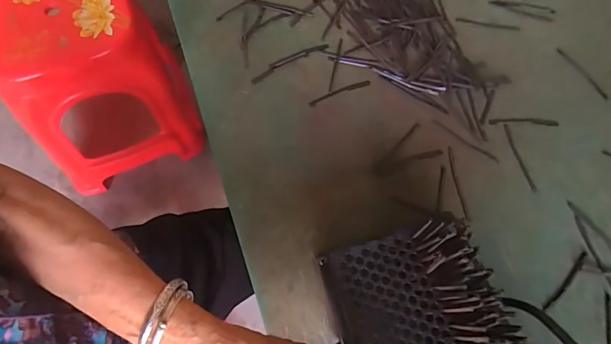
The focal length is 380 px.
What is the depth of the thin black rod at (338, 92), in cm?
51.9
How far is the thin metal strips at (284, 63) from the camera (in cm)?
53.3
